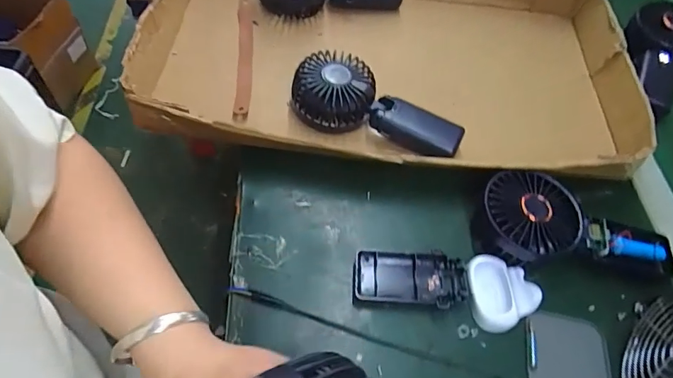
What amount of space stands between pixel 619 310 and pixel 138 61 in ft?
1.661

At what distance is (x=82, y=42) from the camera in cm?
131.4

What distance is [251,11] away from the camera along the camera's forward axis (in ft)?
1.749

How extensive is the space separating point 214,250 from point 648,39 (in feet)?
3.361

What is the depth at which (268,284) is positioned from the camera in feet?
1.201

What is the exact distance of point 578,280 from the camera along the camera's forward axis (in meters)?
0.386

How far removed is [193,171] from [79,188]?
95.0cm

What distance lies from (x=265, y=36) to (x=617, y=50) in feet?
1.349

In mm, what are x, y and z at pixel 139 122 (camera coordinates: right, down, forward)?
(-190, -64, 419)

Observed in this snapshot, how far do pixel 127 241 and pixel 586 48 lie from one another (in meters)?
0.545

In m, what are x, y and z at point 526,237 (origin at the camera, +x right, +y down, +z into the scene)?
(0.160, 0.041, 0.364)

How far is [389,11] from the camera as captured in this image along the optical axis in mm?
569

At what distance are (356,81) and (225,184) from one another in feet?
2.880

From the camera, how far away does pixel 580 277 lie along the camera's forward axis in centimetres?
38.6

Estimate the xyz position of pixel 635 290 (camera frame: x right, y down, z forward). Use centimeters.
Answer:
(26.3, 9.0, 37.9)

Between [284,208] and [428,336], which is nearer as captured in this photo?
[428,336]

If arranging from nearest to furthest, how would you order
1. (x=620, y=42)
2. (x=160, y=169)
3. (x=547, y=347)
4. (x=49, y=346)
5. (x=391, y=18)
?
1. (x=49, y=346)
2. (x=547, y=347)
3. (x=620, y=42)
4. (x=391, y=18)
5. (x=160, y=169)

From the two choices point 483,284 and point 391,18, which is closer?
point 483,284

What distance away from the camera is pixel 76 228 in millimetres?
313

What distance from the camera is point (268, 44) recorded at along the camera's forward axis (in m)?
0.547

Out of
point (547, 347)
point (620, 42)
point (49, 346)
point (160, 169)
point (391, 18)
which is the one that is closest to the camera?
point (49, 346)

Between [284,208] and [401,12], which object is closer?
[284,208]

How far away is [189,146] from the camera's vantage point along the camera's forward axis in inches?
50.24
